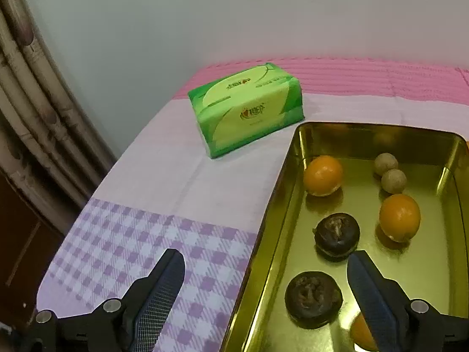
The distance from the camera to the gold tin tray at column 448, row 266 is 17.1 centimeters.
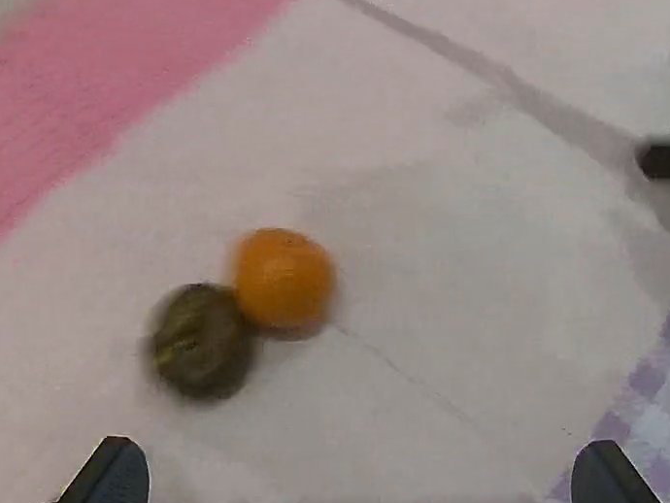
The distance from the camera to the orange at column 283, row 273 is 20.3 centimeters.
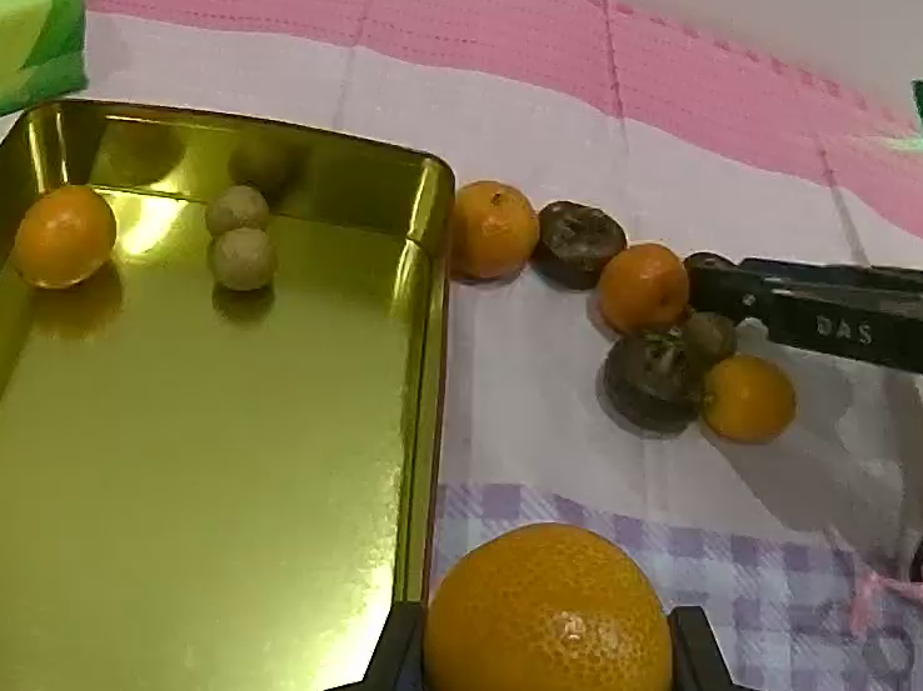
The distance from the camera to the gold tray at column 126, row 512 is 21.9 centimeters.
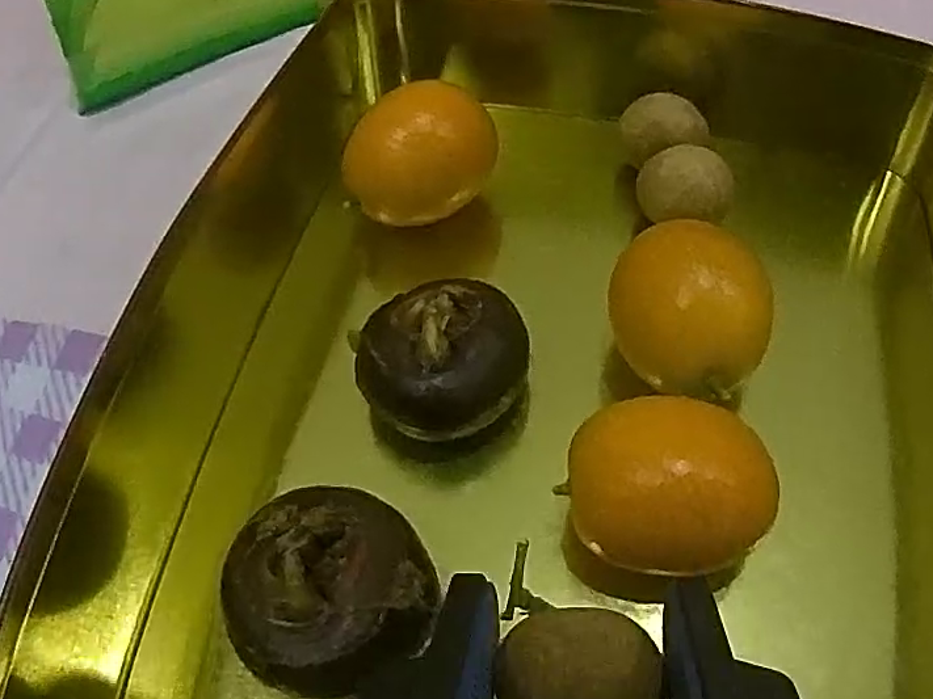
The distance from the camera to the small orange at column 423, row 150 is 18.7 centimeters.
